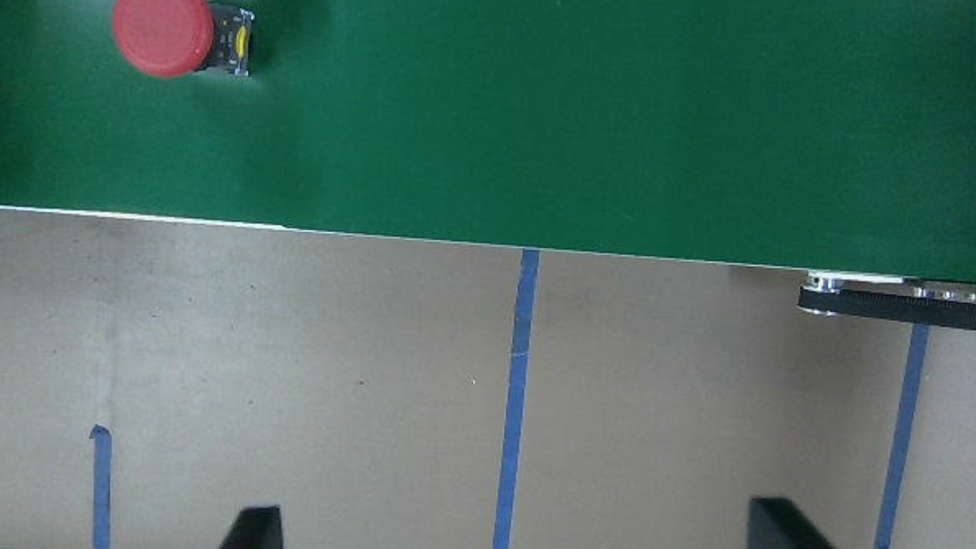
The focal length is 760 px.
Q: Is the red button at pixel <153, 25> leftward or rightward of the gripper?
A: left
Q: How far away from the viewer does the red button at pixel <153, 25> sit? Measure in centimetres. Roughly is fine. Just the number.
A: 30
Q: Up or down, in the image from the gripper's camera, to point the fingers at the red button at pixel <153, 25>?
A: up
